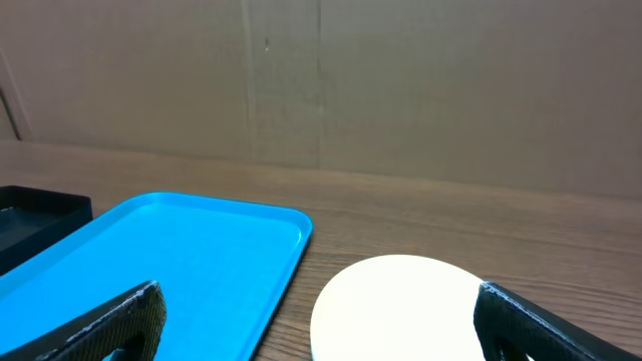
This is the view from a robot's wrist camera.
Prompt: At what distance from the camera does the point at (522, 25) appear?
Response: 48.1 cm

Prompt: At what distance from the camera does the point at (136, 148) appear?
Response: 76.3 cm

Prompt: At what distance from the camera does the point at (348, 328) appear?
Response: 29.8 cm

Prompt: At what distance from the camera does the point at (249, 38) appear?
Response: 59.2 cm

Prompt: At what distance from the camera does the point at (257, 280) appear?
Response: 36.2 cm

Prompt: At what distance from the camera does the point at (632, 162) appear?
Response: 51.5 cm

